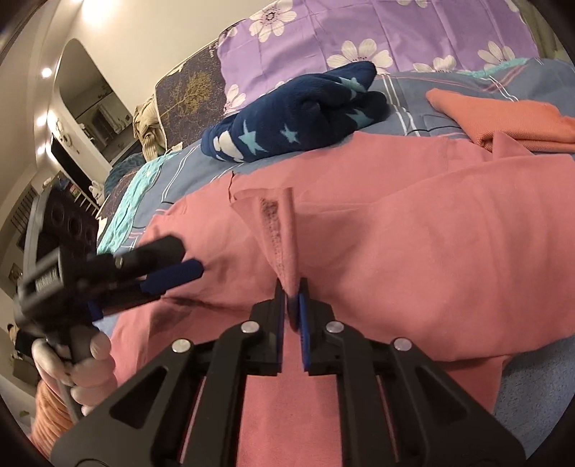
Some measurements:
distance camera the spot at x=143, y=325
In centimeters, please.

18.8cm

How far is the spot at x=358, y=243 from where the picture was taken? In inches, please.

5.4in

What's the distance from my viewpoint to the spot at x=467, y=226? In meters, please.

0.102m

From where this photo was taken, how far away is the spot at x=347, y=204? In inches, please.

6.5in

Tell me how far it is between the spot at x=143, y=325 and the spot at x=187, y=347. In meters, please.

0.188m

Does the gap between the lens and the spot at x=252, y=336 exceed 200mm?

No

